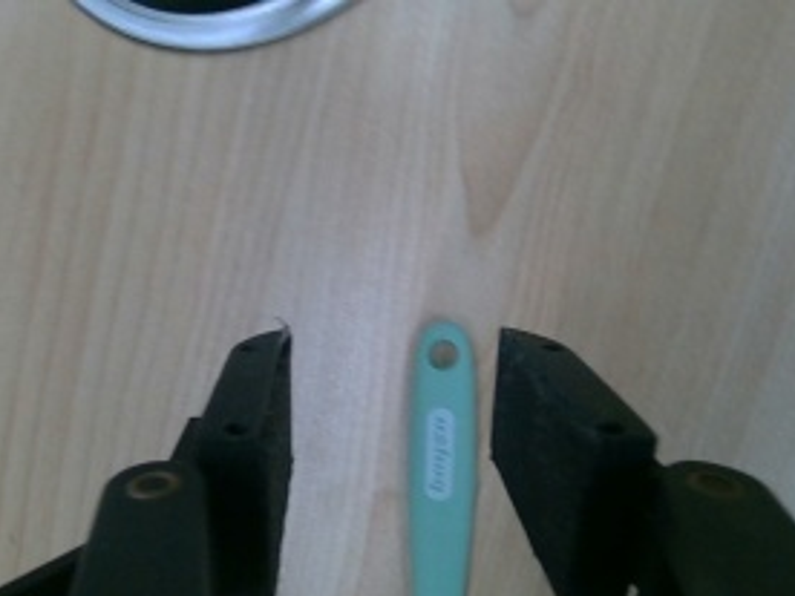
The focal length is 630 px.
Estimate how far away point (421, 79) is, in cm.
16.8
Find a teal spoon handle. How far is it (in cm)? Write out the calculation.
Location: (445, 378)
Endpoints: (410, 506), (473, 506)
Span in pixels = 473 − 410 = 63 px
Real span ≈ 1.7 cm
Distance from the camera = focal length × real span / span in pixels = 630 × 1.7 / 63 = 17.0 cm
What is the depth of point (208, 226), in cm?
18.5
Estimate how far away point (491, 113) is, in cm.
16.4
